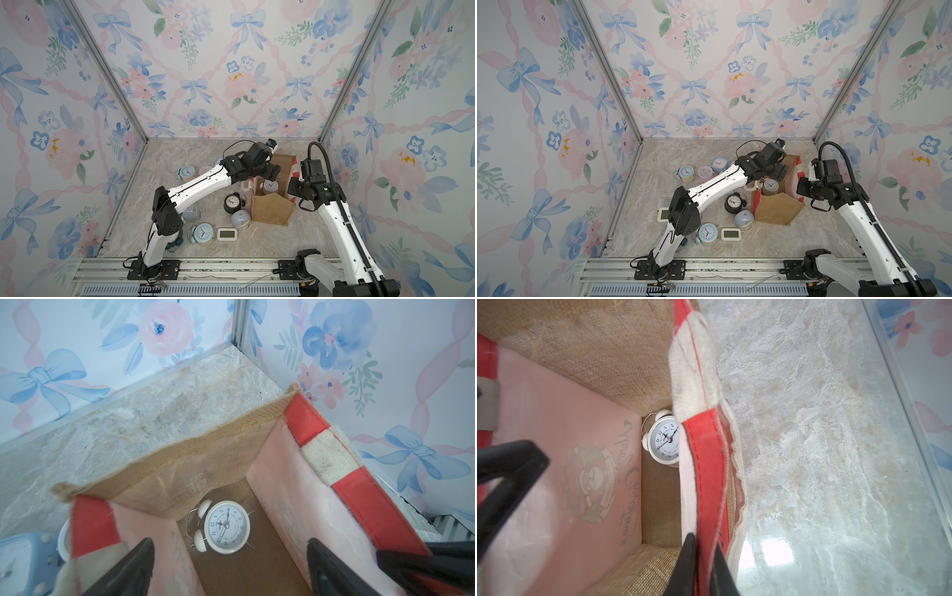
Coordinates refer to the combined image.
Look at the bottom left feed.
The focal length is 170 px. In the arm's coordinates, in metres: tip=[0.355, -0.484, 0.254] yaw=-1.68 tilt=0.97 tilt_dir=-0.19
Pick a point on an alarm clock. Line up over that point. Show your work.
Alarm clock: pixel (227, 526)
Where the gripper would land: (219, 545)
Gap right in the picture ≈ 0.011 m
Gap up in the picture ≈ 0.025 m
Picture right, in the arm's axes = (cos(yaw), sin(yaw)) = (cos(-1.68), sin(-1.68)) = (-0.109, -0.994)
Picture up, in the arm's axes = (-sin(yaw), cos(yaw)) = (0.994, -0.109)
Move = gap right × picture right + gap up × picture up = 0.011 × (-0.109, -0.994) + 0.025 × (0.994, -0.109) = (0.024, -0.014) m
Goal = tip + move = (0.355, -0.484) + (0.024, -0.014) = (0.379, -0.498) m
Length of the move = √(0.024² + (-0.014)²) = 0.028 m
Lined up before moving (within 0.02 m)? 0.028 ≥ 0.02, so no
